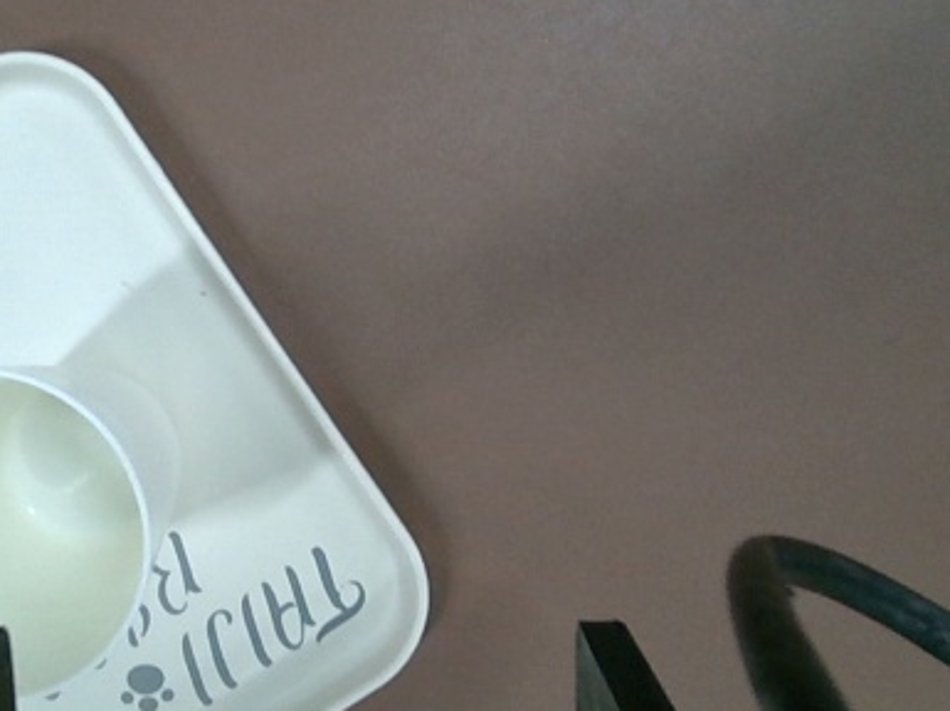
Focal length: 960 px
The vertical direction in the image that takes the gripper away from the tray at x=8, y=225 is down.
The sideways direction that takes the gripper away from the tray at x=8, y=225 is right.
